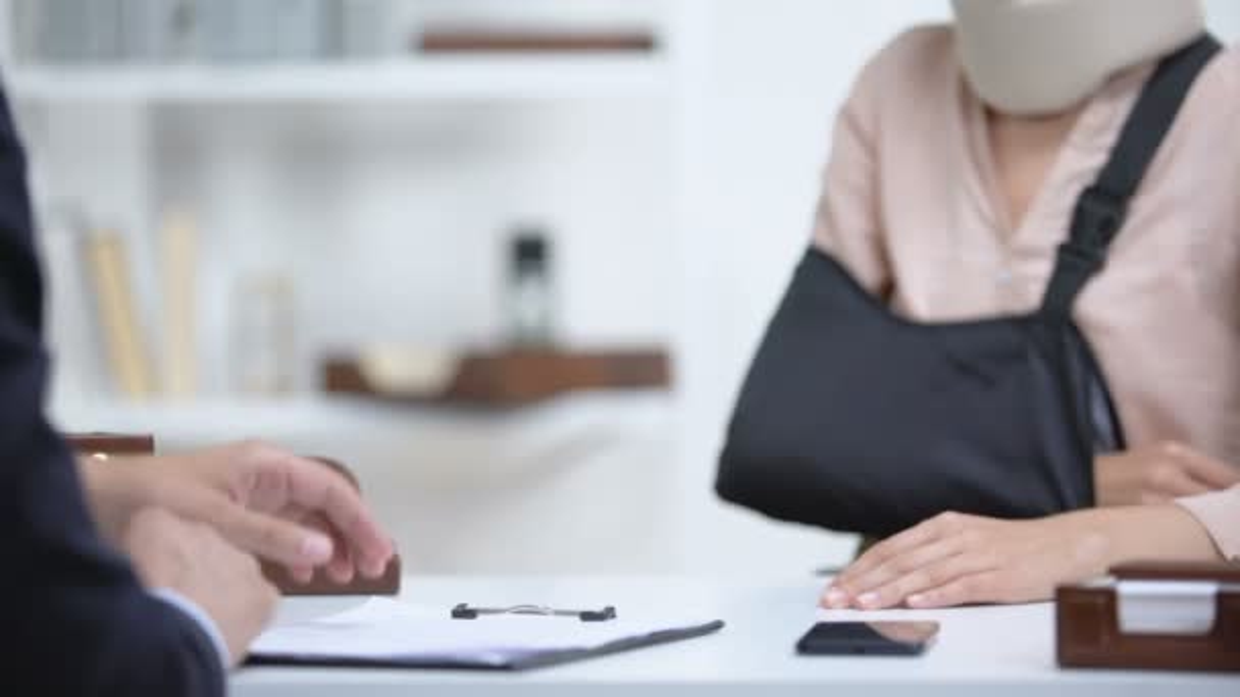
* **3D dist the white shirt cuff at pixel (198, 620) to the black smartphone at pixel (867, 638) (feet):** 1.4
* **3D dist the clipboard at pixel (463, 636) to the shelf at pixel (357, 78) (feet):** 6.6
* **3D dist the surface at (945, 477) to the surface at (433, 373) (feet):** 4.5
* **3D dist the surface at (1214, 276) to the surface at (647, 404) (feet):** 4.6
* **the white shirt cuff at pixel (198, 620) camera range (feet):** 5.5
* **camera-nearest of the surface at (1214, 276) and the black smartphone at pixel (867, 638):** black smartphone at pixel (867, 638)
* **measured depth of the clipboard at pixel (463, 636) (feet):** 6.2
